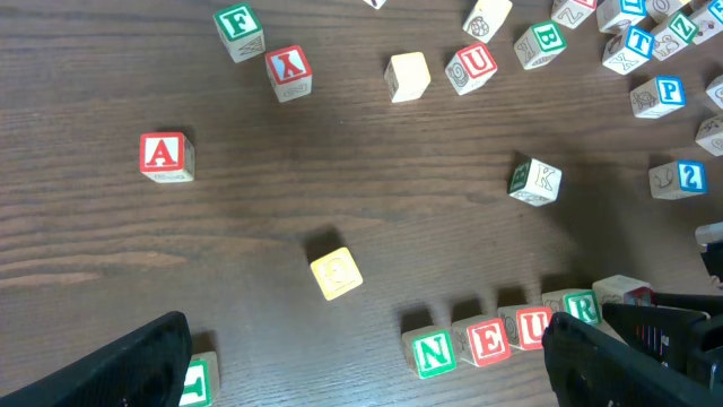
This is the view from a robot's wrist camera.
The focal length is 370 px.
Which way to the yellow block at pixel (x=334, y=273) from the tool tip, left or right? left
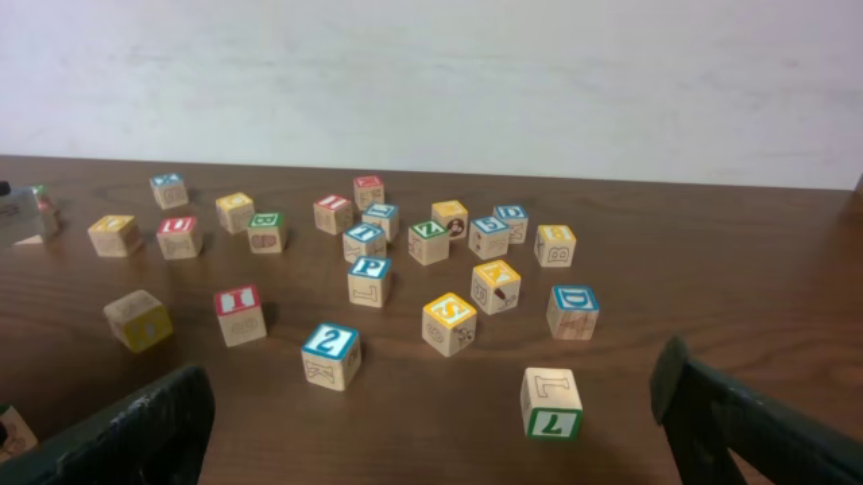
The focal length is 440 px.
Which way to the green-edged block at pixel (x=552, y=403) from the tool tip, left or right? right
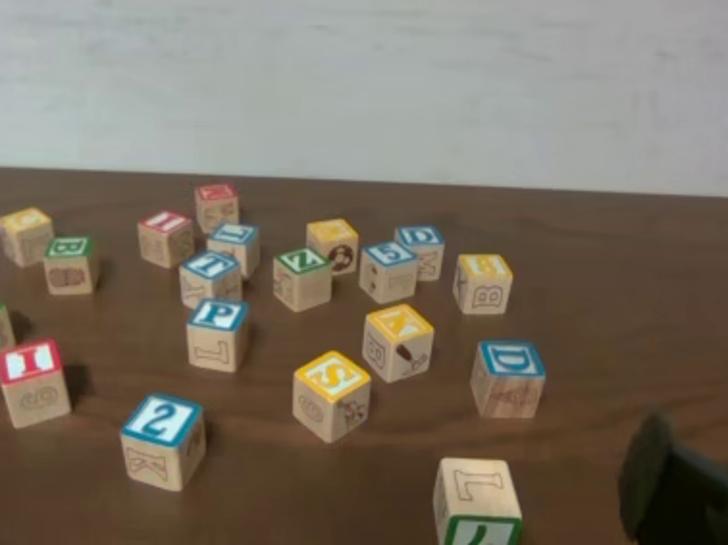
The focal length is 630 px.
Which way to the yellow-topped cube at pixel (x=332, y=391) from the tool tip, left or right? right
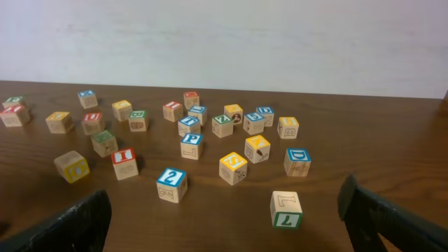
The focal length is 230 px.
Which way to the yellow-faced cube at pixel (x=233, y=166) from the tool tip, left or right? right
